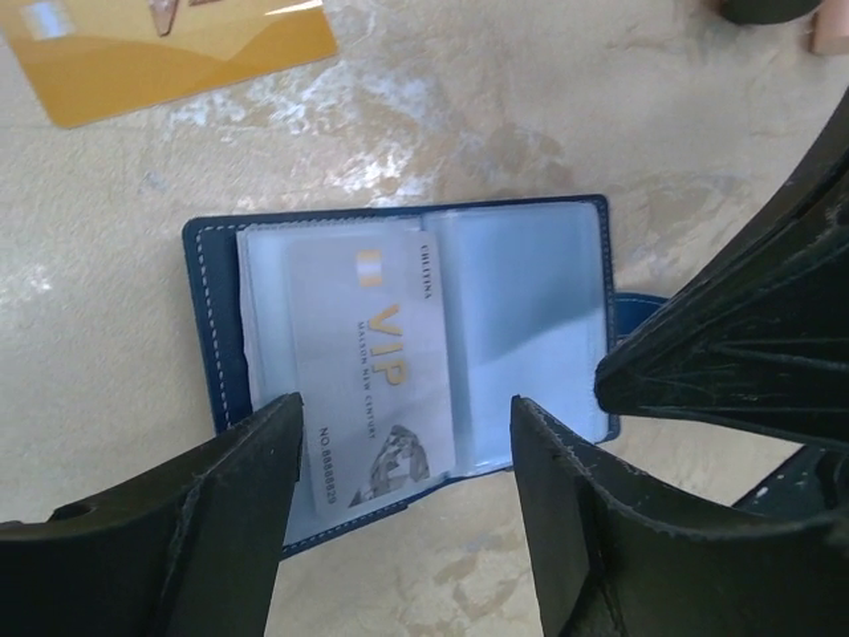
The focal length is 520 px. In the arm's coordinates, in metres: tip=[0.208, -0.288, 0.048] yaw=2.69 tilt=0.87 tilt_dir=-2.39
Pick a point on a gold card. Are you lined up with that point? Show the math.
Gold card: pixel (98, 59)
Where the gripper would land, going straight down: (381, 395)
Error right in the picture ≈ -0.078 m
Error up in the picture ≈ 0.097 m
Picture right, in the arm's axes = (cos(yaw), sin(yaw)) = (cos(2.69), sin(2.69)) = (-0.900, 0.436)
Picture up, in the arm's axes = (-sin(yaw), cos(yaw)) = (-0.436, -0.900)
Move = error right · picture right + error up · picture up = -0.078 · (-0.900, 0.436) + 0.097 · (-0.436, -0.900) = (0.028, -0.121) m
New position = tip + move = (0.208, -0.288) + (0.028, -0.121) = (0.236, -0.409) m
Distance to move = √(0.028² + (-0.121)²) = 0.124 m
Lined up (within 0.02 m)? 0.124 ≥ 0.02, so no
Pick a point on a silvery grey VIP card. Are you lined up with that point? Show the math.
Silvery grey VIP card: pixel (364, 292)
Where the gripper would land, going straight down: (381, 395)
Error right in the picture ≈ -0.006 m
Error up in the picture ≈ 0.033 m
Picture right, in the arm's axes = (cos(yaw), sin(yaw)) = (cos(2.69), sin(2.69)) = (-0.900, 0.436)
Picture up, in the arm's axes = (-sin(yaw), cos(yaw)) = (-0.436, -0.900)
Move = error right · picture right + error up · picture up = -0.006 · (-0.900, 0.436) + 0.033 · (-0.436, -0.900) = (-0.009, -0.032) m
New position = tip + move = (0.208, -0.288) + (-0.009, -0.032) = (0.199, -0.320) m
Distance to move = √((-0.009)² + (-0.032)²) = 0.033 m
Lined up (within 0.02 m)? 0.033 ≥ 0.02, so no
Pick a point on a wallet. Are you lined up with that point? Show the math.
Wallet: pixel (535, 315)
Where the gripper would land, going straight down: (381, 395)
Error right in the picture ≈ 0.061 m
Error up in the picture ≈ 0.025 m
Picture right, in the arm's axes = (cos(yaw), sin(yaw)) = (cos(2.69), sin(2.69)) = (-0.900, 0.436)
Picture up, in the arm's axes = (-sin(yaw), cos(yaw)) = (-0.436, -0.900)
Move = error right · picture right + error up · picture up = 0.061 · (-0.900, 0.436) + 0.025 · (-0.436, -0.900) = (-0.066, 0.004) m
New position = tip + move = (0.208, -0.288) + (-0.066, 0.004) = (0.142, -0.284) m
Distance to move = √((-0.066)² + 0.004²) = 0.066 m
Lined up (within 0.02 m)? 0.066 ≥ 0.02, so no
